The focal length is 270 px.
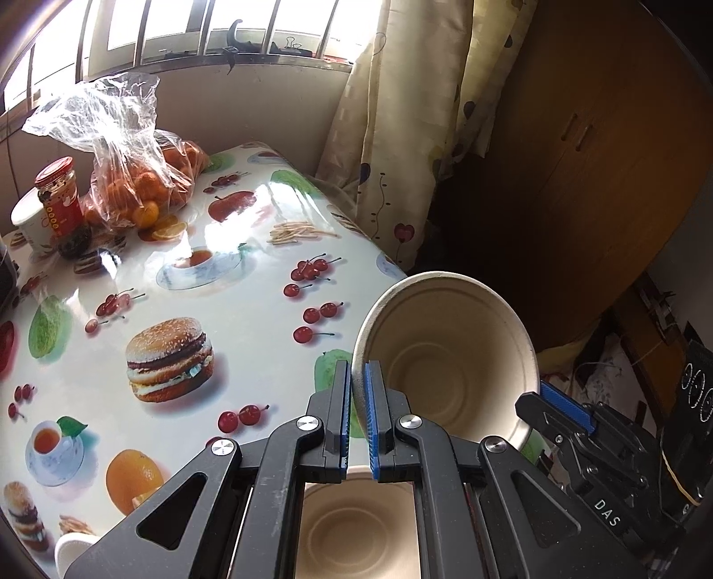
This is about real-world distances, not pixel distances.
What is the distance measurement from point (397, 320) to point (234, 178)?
1.323 ft

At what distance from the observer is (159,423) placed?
17.2cm

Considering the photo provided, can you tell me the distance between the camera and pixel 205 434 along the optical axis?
0.183 metres

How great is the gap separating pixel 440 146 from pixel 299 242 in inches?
12.71

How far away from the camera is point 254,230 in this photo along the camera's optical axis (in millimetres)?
344

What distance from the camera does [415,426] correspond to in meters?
0.077

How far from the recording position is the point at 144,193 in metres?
0.267

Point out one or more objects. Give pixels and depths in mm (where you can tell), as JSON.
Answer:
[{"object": "red-lidded jar", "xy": [58, 196]}, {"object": "white cup", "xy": [31, 223]}, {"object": "beige paper bowl", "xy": [450, 356], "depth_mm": 185}, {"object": "wooden wardrobe", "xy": [593, 156]}, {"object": "table", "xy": [250, 285], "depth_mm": 289}, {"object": "curtain", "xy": [401, 134], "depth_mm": 425}]

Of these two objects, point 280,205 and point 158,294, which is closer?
point 158,294

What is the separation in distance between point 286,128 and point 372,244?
0.422 m

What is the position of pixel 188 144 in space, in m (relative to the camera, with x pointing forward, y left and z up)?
(0.332, 0.270, 0.251)

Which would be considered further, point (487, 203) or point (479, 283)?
point (487, 203)

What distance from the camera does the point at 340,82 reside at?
20.74 inches

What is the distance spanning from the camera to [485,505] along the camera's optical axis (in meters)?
0.053

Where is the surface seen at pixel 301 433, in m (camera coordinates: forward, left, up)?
(0.073, 0.016, -0.040)

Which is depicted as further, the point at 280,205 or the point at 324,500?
the point at 280,205

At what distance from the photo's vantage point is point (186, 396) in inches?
7.74

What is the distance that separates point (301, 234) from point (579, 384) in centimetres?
107.1
